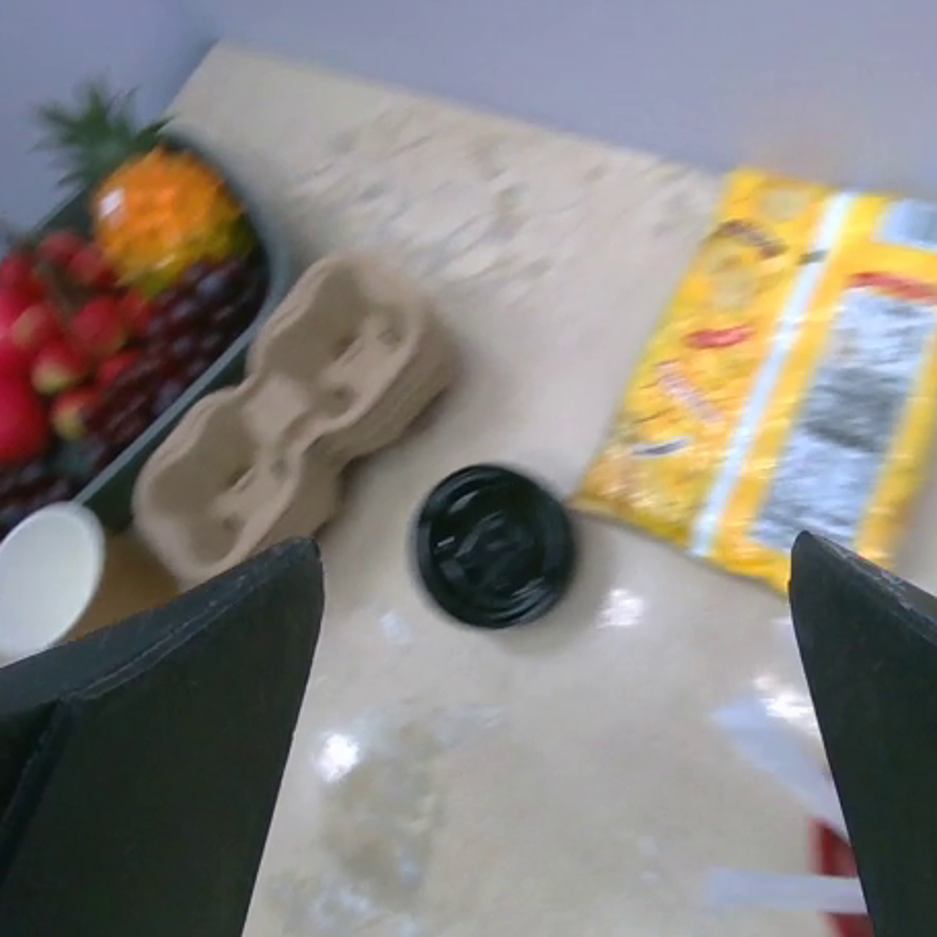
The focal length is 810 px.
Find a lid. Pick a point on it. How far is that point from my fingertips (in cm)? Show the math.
Where the fingertips would meet: at (553, 553), depth ≈ 14.9 cm
Lid: at (492, 537), depth ≈ 45.9 cm
Ahead = object depth − fingertip depth = 45.9 − 14.9 = 31.0 cm
Right of the fingertips ≈ -3.7 cm
Down from the fingertips ≈ 2.8 cm
Total distance = √(ahead² + right² + down²) = √(31.0² + (-3.7)² + 2.8²) = 31.3 cm
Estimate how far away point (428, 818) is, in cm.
44.8
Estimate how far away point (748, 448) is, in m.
0.43
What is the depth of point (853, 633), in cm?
11.6
